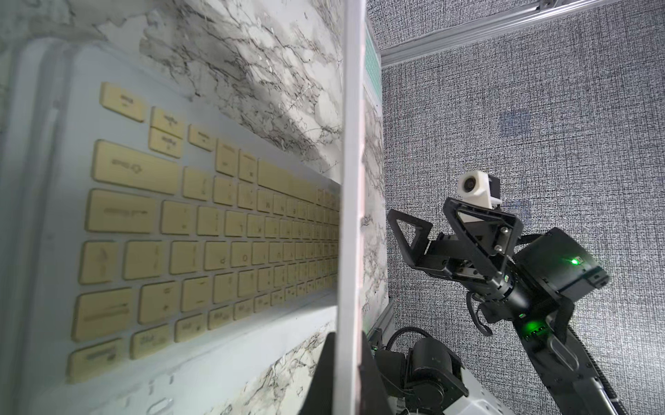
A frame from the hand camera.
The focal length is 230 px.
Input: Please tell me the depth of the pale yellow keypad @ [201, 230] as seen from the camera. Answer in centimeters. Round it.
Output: About 12 centimeters from the camera.
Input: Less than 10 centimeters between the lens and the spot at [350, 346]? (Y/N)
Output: Y.
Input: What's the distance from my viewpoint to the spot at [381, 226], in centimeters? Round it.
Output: Close to 61 centimeters.
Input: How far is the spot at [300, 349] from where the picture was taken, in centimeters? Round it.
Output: About 23 centimeters.
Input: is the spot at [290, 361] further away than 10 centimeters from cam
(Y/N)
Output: Y.
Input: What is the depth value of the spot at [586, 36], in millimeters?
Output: I'd estimate 584 millimeters.
